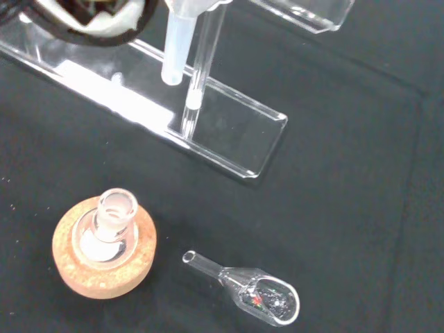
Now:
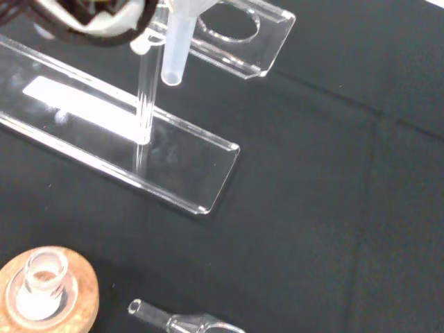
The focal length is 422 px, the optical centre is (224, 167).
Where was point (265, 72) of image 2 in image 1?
[337, 26]
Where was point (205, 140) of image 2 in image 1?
[252, 109]
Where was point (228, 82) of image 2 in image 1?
[275, 56]
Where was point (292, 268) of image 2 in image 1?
[337, 234]
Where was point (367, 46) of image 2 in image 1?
[412, 27]
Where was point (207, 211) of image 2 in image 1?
[255, 175]
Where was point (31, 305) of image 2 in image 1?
[95, 246]
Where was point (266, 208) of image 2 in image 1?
[312, 176]
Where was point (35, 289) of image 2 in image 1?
[103, 227]
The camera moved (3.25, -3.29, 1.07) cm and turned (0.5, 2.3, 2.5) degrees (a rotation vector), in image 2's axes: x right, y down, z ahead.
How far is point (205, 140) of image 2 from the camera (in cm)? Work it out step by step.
Match in image 1: (252, 109)
Lens distortion: small
Without the rotation = (252, 109) rotated by (-0.5, -2.3, -2.5) degrees = (233, 112)
Disparity in x = 233 - 205 = 28 px
Pixels from centre = 233 - 224 = 9 px
Depth = (focal length * move right - pixels from centre * move ahead) / disparity = (422 * 3.25 - 9 * 1.07) / 28 = (1371.5 - 9.63) / 28 = 1361.87 / 28 = 48.6 cm
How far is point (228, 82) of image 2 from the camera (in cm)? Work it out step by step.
Match in image 1: (275, 56)
Lens distortion: small
Without the rotation = (275, 56) rotated by (-0.5, -2.3, -2.5) degrees = (253, 59)
Disparity in x = 253 - 228 = 25 px
Pixels from centre = 253 - 224 = 29 px
Depth = (focal length * move right - pixels from centre * move ahead) / disparity = (422 * 3.25 - 29 * 1.07) / 25 = (1371.5 - 31.03) / 25 = 1340.47 / 25 = 53.6 cm
